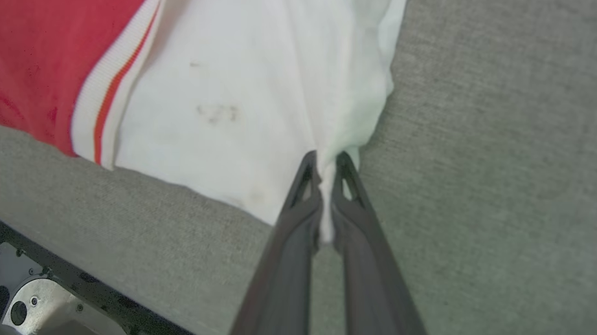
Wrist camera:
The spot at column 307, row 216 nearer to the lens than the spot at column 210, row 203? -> yes
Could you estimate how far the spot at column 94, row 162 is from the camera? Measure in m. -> 0.135 m
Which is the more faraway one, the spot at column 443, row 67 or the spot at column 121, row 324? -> the spot at column 121, row 324
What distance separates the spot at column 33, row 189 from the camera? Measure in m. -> 0.154 m
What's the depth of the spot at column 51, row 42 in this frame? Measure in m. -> 0.136 m
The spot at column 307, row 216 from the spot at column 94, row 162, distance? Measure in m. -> 0.105 m
